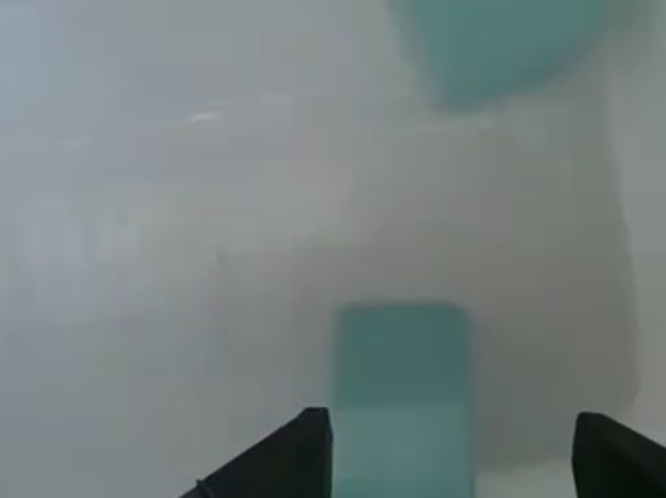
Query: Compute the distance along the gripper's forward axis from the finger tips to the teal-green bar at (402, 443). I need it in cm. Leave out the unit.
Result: 3.7
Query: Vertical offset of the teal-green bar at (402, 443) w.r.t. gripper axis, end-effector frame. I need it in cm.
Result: 2.1 down
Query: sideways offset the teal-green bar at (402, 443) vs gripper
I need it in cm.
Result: 0.8 to the left
